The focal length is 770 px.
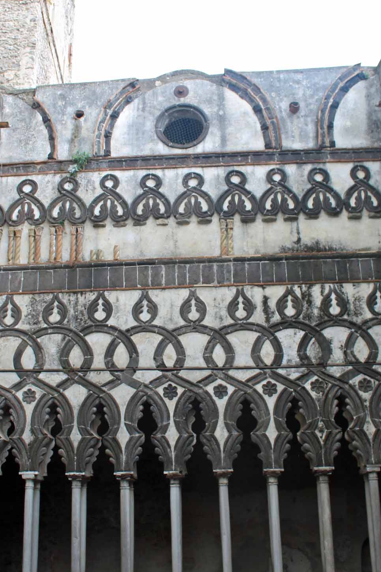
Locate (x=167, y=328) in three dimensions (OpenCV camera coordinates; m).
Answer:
(-0.27, 0.49, 8.91)

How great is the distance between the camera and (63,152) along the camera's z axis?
990 cm

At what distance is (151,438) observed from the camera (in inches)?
368

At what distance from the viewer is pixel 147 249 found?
367 inches

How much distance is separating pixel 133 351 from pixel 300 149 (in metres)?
3.29

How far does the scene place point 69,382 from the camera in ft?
28.8

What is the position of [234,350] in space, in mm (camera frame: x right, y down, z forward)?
(496, 734, 8790)

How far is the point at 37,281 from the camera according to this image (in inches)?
363

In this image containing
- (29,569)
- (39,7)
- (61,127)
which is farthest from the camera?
(39,7)

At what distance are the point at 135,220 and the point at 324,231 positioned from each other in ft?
7.48

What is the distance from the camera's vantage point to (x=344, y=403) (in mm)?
8794

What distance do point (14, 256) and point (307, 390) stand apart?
12.6 ft

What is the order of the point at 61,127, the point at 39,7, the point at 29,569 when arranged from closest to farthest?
the point at 29,569 < the point at 61,127 < the point at 39,7

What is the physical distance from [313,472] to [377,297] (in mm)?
2402

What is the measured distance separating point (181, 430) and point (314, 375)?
161 cm

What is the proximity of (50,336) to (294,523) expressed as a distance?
13.4 ft

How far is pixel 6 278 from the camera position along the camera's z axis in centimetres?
927

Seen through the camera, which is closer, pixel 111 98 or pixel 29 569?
pixel 29 569

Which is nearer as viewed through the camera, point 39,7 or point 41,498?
point 41,498

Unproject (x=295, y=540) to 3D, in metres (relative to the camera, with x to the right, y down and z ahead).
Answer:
(1.37, 3.31, 10.11)

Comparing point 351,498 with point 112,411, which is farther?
point 351,498

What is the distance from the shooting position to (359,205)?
30.7 ft

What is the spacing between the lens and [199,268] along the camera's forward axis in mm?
9143
